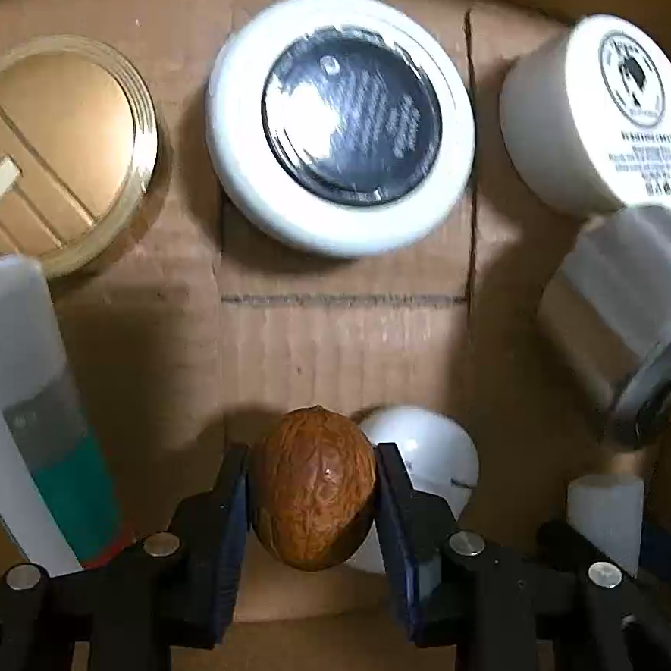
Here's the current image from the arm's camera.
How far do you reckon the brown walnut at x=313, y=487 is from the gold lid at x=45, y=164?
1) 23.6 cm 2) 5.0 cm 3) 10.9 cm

3)

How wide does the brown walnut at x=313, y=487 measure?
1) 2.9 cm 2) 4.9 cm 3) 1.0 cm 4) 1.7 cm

1)

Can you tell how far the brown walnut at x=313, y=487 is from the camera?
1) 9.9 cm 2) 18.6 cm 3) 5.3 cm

1)

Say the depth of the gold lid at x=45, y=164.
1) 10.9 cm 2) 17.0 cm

1)

